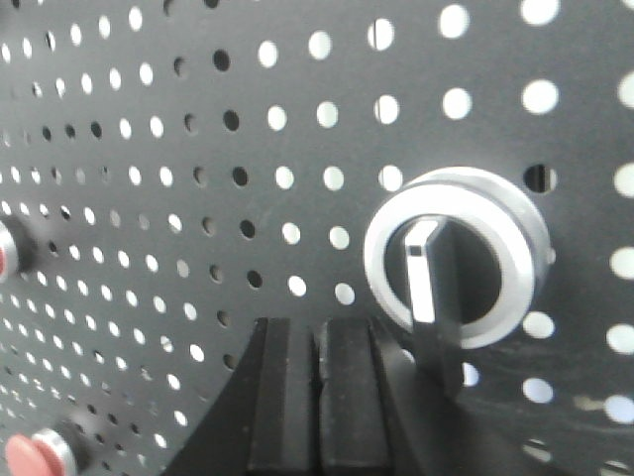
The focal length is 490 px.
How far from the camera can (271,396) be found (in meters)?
0.083

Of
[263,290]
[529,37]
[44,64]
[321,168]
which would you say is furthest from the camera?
[44,64]

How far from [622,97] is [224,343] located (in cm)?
14.6

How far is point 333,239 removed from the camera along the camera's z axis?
147 mm

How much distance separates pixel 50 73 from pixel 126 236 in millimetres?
69

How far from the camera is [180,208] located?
0.175 meters

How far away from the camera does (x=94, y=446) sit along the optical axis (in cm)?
25.2

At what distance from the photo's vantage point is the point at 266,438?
0.073 meters

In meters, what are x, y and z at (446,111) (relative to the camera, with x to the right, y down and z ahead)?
(0.032, -0.027, 0.121)

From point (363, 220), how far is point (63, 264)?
15.1 centimetres

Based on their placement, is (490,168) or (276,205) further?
(276,205)

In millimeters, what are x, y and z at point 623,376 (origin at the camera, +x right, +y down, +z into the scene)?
(73, 36, 117)

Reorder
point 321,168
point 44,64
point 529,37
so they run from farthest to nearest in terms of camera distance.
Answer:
point 44,64
point 321,168
point 529,37

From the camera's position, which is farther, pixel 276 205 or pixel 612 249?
pixel 276 205

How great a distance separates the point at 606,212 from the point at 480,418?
0.221 feet

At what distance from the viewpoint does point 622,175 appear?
0.107m

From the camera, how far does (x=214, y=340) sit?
0.186m

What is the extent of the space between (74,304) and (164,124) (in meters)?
0.110

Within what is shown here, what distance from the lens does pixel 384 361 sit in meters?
0.091

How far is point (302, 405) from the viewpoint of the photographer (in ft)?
0.266

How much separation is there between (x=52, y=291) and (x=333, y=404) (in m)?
0.197

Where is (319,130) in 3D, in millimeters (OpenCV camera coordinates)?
(1, -26, 138)
